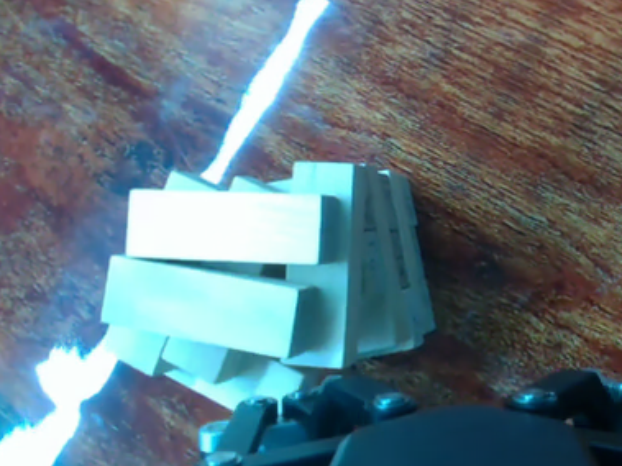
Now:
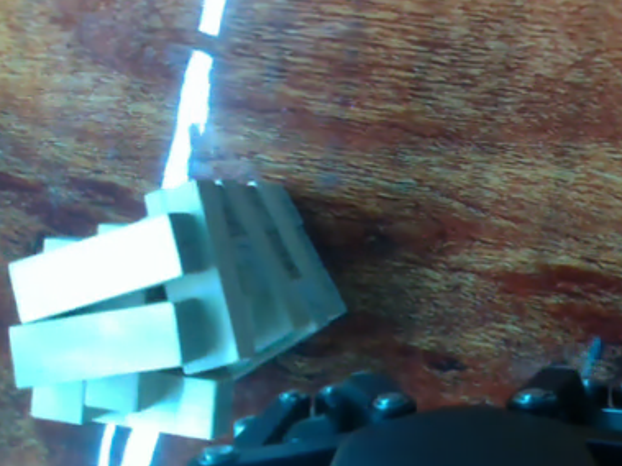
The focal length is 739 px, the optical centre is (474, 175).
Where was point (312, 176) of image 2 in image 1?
[440, 179]
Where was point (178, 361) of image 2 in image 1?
[284, 353]
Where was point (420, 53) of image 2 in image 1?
[596, 91]
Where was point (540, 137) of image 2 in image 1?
out of view
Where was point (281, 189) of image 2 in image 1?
[406, 183]
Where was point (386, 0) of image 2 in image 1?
[576, 25]
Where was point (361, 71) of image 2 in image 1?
[526, 89]
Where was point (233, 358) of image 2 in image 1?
[339, 363]
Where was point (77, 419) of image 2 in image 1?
[150, 370]
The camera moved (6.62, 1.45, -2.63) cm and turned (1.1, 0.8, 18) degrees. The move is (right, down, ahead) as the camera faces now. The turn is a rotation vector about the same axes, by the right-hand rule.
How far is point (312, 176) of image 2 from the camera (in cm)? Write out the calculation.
Same point in image 1: (440, 179)
Lens distortion: small
Corrected for the turn = (440, 179) rotated by (-1.1, -0.8, -18) degrees = (435, 205)
Parallax in x = 435 - 312 = 123 px
Pixels from centre = 435 - 474 = -39 px
Depth = (focal length * move right - pixels from centre * move ahead) / parallax = (739 * 6.62 - (-39) * (-2.63)) / 123 = (4892.18 - 102.57) / 123 = 4789.61 / 123 = 38.9 cm
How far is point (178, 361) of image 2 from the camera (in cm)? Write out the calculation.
Same point in image 1: (284, 353)
Lens distortion: small
Corrected for the turn = (284, 353) rotated by (-1.1, -0.8, -18) degrees = (339, 421)
Parallax in x = 339 - 178 = 161 px
Pixels from centre = 339 - 474 = -135 px
Depth = (focal length * move right - pixels from centre * move ahead) / parallax = (739 * 6.62 - (-135) * (-2.63)) / 161 = (4892.18 - 355.05) / 161 = 4537.13 / 161 = 28.2 cm
